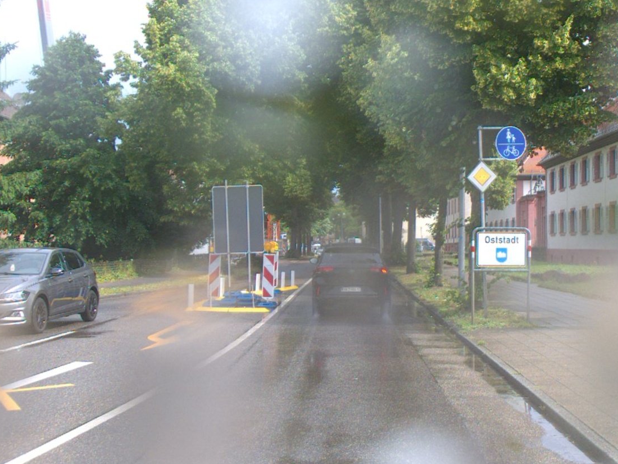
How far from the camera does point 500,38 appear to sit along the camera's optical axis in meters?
17.0

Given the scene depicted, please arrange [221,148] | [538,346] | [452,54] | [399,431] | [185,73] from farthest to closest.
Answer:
[221,148] > [185,73] > [452,54] > [538,346] > [399,431]

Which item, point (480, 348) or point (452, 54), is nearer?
point (480, 348)

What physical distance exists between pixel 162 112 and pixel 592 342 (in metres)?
27.5

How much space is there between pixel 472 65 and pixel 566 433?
38.4 ft

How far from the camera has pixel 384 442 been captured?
720 centimetres

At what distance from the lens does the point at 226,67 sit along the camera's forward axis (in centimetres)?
3799

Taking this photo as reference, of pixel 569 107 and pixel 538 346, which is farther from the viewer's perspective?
pixel 569 107

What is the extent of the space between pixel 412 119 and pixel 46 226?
33.8m

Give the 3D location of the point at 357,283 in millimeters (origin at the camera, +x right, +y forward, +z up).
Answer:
(1022, 19066, -1041)

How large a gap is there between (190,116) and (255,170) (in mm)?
3856

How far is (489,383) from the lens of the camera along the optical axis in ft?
34.0

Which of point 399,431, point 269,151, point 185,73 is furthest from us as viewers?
point 269,151

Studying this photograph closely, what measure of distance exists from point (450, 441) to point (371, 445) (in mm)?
662

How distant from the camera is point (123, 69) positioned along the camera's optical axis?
3761cm

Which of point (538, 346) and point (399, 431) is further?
point (538, 346)

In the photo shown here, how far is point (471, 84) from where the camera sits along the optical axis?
18.1m

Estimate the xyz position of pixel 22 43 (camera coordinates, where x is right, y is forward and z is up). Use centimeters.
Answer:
(-913, 2953, 572)

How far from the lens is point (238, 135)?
38911 millimetres

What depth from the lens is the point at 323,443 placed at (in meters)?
7.21

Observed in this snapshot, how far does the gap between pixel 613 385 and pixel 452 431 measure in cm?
259

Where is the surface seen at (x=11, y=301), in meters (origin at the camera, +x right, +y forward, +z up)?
(-5.06, 15.71, -1.13)

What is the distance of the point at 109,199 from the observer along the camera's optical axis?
161ft
